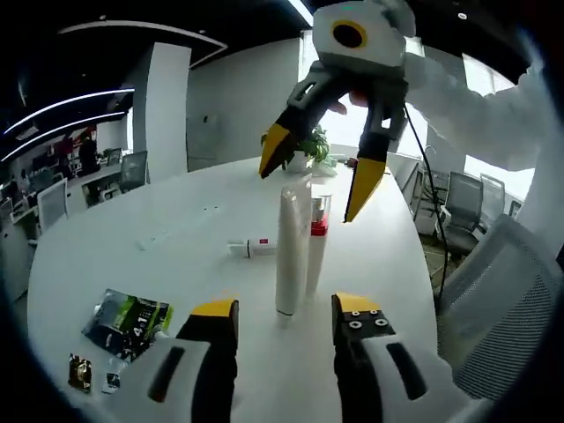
> how far point <366, 189> from point <296, 300>
I need it in meters. Format: JSON
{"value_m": 0.14}
> How far from the camera would you say point <222, 123> is, in meters? Format: JSON
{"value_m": 2.91}
> Say the depth of point <329, 122>. I need it in meters. Format: JSON
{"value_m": 2.28}
> Which is further off, point <200, 128> or point <366, 189>? Format: JSON
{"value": "point <200, 128>"}
> Estimate the camera's range to point <419, 115>. I need it in meters. Format: JSON
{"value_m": 1.61}
> Please give distance of point <222, 123> from point <419, 115>. I need it in meters. Format: JSON
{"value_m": 3.09}
> Which is nearer in depth, point <261, 96> or point <296, 300>? Format: JSON
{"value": "point <296, 300>"}
> Say how far point <200, 128> is from point <261, 96>. I need it in meters. Format: JSON
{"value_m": 1.39}
